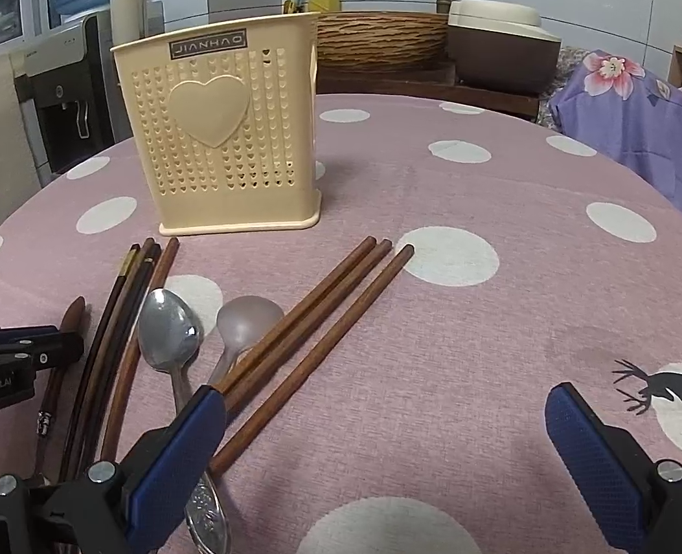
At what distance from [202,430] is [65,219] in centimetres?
37.8

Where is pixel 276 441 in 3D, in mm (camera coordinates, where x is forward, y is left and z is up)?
(164, 30, -72)

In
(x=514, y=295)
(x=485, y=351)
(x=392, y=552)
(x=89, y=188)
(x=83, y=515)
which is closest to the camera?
(x=83, y=515)

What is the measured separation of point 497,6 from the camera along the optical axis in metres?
0.567

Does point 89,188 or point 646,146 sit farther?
point 646,146

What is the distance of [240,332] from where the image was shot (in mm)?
209

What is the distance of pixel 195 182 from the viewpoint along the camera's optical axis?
0.908 ft

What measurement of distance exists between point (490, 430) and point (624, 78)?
0.763 metres

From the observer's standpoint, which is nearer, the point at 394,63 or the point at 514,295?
the point at 514,295

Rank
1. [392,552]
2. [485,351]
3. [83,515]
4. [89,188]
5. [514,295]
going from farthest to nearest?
[89,188] → [514,295] → [485,351] → [392,552] → [83,515]

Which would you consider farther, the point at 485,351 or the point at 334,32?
the point at 334,32

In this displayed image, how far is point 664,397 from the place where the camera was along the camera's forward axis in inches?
6.02

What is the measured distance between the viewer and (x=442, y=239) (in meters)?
0.278

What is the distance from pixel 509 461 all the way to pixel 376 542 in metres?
0.066

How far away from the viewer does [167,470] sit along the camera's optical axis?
0.074 m

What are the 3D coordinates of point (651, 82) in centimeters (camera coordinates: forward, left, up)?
(53.9, -60.3, 39.3)

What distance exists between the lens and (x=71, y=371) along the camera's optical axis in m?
0.195

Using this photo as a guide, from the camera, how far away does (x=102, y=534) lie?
0.049m

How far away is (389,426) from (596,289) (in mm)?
169

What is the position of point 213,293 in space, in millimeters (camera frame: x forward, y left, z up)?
(244, 81, -10)

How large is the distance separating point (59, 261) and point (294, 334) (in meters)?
0.246

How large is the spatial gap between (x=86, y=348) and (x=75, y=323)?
0.017 m

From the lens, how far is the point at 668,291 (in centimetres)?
21.6
